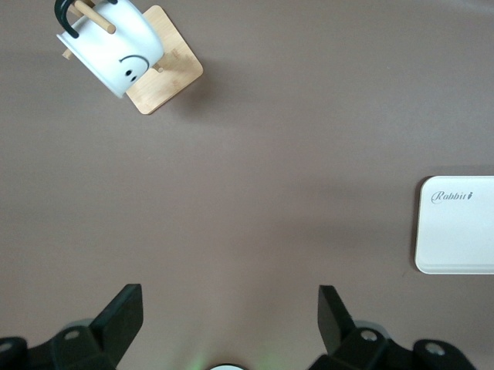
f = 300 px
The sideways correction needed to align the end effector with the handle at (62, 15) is 181 millimetres left.
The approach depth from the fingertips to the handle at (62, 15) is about 160 millimetres.
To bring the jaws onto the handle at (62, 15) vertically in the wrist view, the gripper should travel 227 millimetres up.
